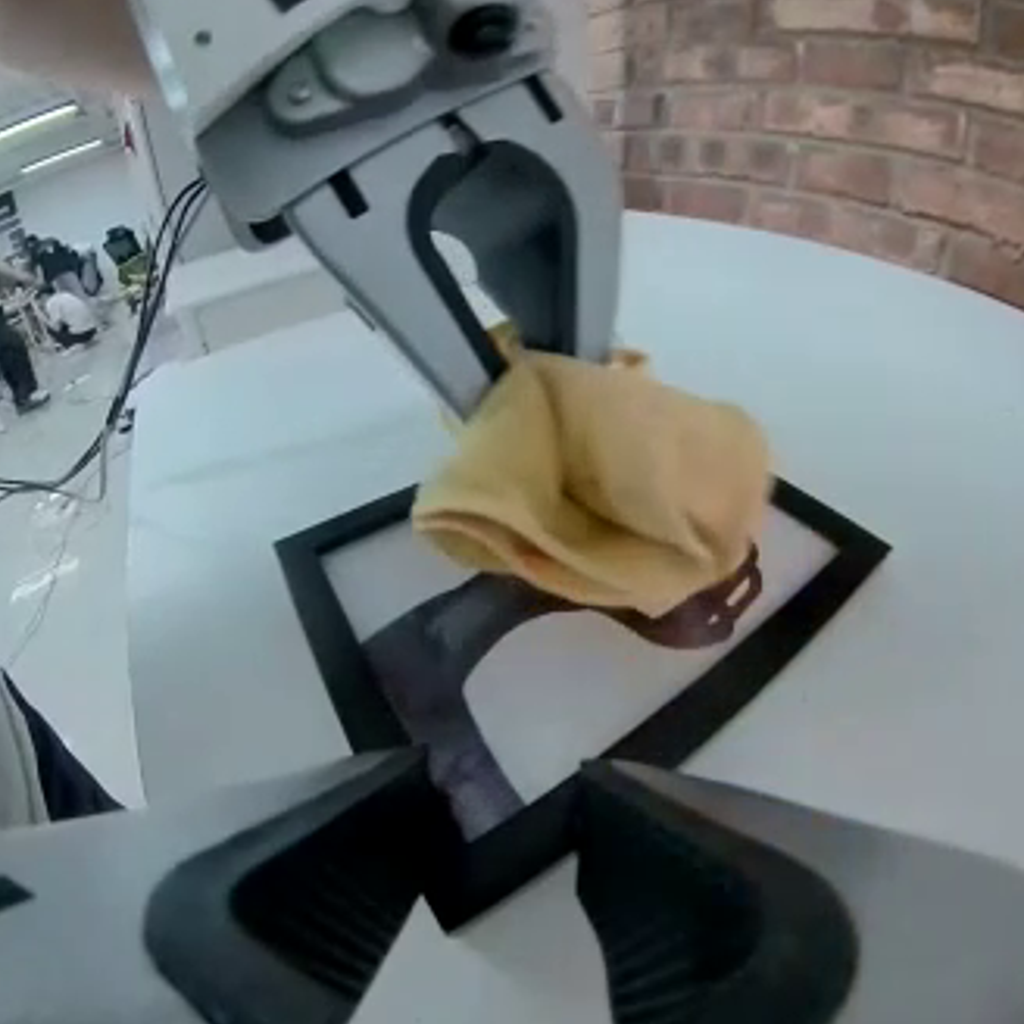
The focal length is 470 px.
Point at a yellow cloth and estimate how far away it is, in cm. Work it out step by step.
Location: (607, 485)
Opposite edges: (463, 430), (756, 528)
Apparent size = √((756 − 463)² + (528 − 430)²) = 309 px
Real size ≈ 8.0 cm
Distance = focal length × real size / apparent size = 470 × 8.0 / 309 = 12.2 cm
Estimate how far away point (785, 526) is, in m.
0.184
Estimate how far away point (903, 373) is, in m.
0.316
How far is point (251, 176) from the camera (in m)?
0.093
